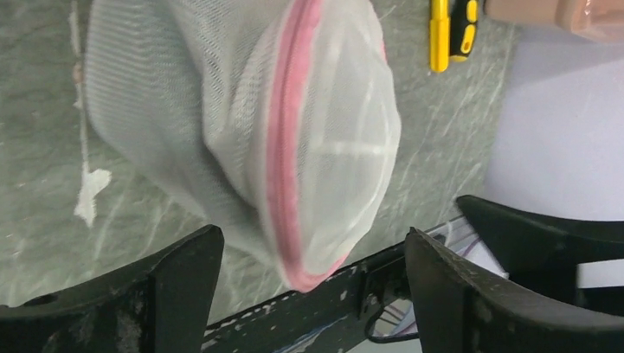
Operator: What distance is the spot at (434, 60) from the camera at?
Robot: 40.2 cm
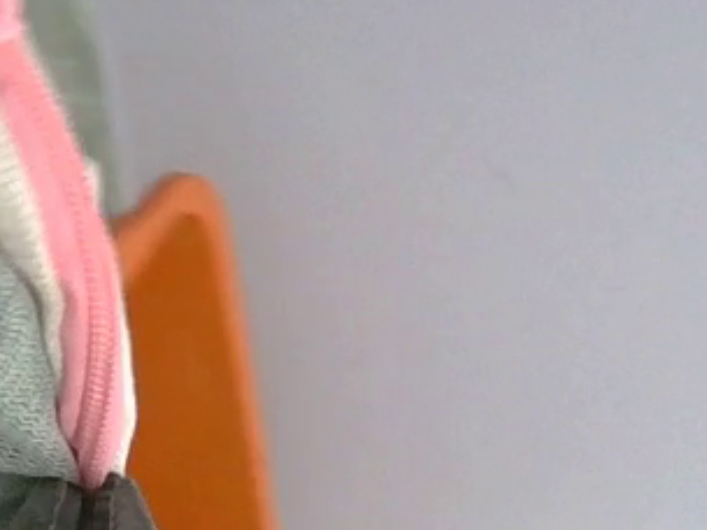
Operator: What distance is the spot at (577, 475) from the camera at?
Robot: 59.4 cm
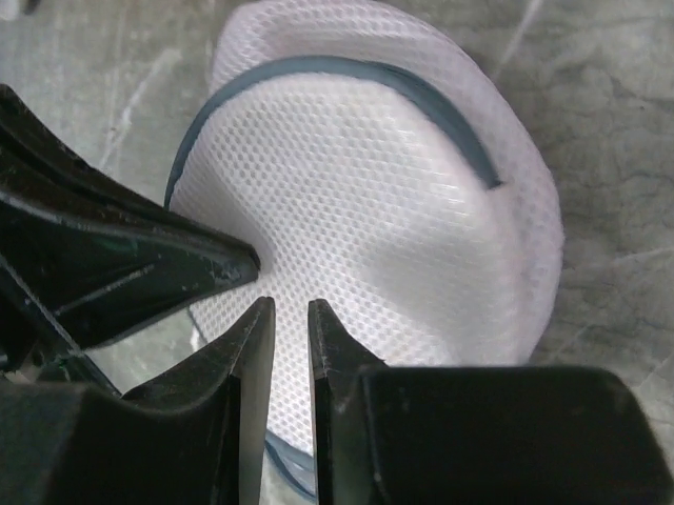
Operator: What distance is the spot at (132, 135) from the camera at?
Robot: 34.8 cm
